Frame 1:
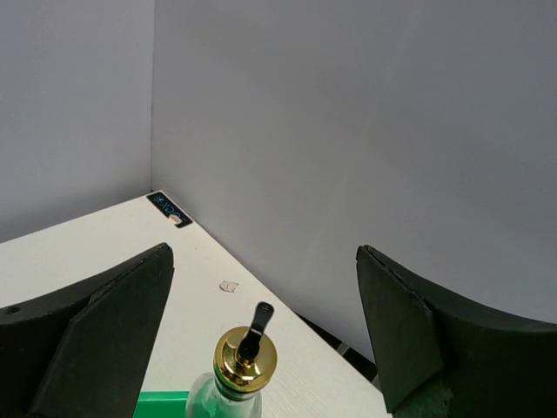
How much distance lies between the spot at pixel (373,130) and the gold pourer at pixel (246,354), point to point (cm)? around 31.5 centimeters
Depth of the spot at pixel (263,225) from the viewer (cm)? around 56.6 centimeters
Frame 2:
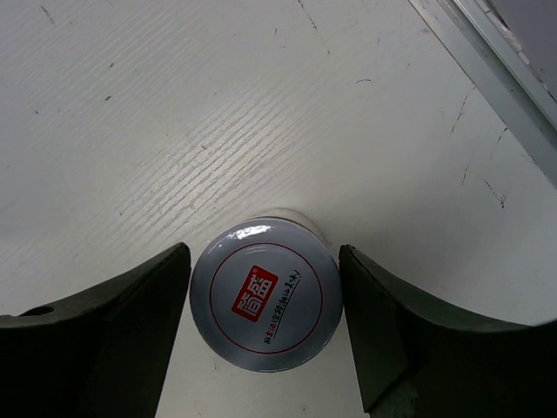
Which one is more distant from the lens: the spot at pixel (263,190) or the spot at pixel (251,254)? the spot at pixel (263,190)
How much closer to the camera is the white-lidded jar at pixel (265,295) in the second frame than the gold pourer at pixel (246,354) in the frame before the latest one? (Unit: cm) 3.7 centimeters
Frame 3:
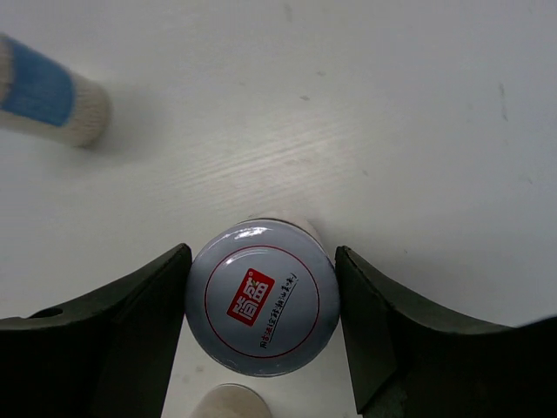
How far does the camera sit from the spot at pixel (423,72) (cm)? around 25.1 centimeters
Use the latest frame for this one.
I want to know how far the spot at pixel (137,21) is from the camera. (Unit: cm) around 28.3 centimeters
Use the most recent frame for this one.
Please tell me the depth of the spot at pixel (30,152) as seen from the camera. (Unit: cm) around 30.1 centimeters
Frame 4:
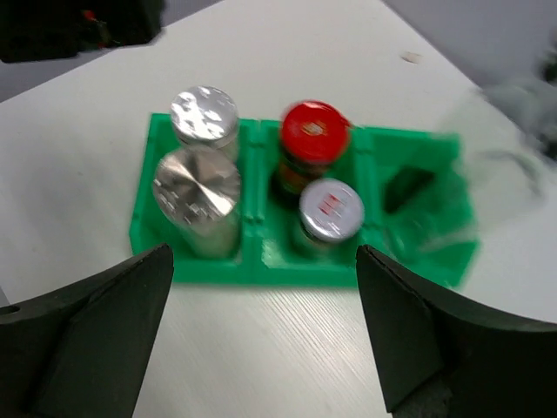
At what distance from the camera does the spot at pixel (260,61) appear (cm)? around 50.6 centimeters
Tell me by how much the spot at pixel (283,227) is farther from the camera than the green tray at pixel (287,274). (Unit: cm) around 5.5 centimeters
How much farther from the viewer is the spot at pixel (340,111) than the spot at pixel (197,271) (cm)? around 13.4 centimeters
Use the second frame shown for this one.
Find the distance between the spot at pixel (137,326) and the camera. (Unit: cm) around 9.3 centimeters
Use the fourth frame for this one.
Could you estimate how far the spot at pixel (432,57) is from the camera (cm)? around 54.0 centimeters
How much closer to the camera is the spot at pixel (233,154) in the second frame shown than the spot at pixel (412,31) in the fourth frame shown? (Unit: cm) 33.0 centimeters
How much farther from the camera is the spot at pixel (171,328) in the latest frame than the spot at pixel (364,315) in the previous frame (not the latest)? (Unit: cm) 27.2 centimeters
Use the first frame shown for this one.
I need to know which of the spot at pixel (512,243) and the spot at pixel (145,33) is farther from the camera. the spot at pixel (145,33)
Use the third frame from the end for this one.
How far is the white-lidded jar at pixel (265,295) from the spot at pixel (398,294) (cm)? around 5.3 centimeters
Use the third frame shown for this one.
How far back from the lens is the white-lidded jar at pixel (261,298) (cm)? around 12.3 centimeters
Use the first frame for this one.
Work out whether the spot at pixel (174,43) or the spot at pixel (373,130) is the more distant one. the spot at pixel (174,43)
